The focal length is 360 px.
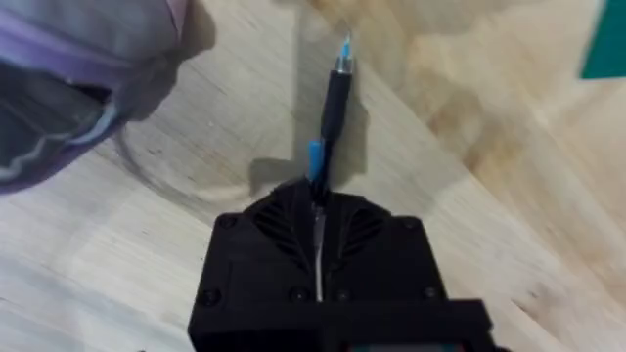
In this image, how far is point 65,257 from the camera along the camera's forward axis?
0.230m

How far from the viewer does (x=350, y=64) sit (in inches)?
7.10

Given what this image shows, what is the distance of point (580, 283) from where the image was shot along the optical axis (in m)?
0.280

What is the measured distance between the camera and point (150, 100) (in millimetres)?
185

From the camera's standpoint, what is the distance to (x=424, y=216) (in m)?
0.236

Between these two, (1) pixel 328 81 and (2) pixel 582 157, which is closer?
(1) pixel 328 81

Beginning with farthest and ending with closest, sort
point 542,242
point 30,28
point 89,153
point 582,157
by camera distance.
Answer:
1. point 542,242
2. point 582,157
3. point 89,153
4. point 30,28

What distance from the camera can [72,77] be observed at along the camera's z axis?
0.096 meters

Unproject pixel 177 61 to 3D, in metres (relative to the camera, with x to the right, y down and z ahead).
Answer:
(-0.069, -0.054, 0.177)

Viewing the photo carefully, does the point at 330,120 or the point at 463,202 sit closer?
the point at 330,120

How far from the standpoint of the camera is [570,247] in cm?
26.0

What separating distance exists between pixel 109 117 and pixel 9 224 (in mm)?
138

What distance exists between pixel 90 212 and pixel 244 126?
0.110m

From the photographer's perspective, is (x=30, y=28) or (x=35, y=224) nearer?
(x=30, y=28)

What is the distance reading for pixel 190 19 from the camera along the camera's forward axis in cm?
16.8

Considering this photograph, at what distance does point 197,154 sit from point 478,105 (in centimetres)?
16.1

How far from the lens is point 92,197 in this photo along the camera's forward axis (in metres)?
0.210

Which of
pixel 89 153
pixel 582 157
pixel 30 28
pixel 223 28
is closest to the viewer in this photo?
pixel 30 28

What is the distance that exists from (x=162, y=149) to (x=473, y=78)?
0.174m

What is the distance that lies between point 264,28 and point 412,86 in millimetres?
82

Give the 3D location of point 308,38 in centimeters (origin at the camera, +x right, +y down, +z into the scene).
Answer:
(-0.4, -6.5, 17.6)

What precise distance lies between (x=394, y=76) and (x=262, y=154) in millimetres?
84

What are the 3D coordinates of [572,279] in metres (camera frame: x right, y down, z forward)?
(0.197, 0.084, 0.276)
